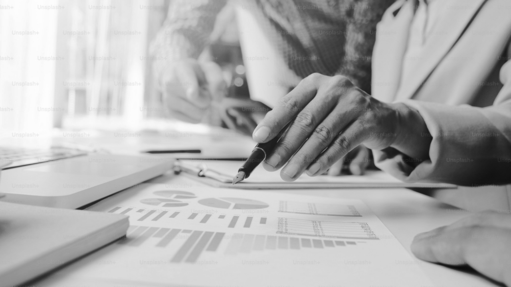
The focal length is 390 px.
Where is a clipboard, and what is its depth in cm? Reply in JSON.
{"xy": [319, 181], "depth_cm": 41.0}
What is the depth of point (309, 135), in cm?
31.5
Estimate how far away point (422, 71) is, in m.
0.580
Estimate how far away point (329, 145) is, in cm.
31.8
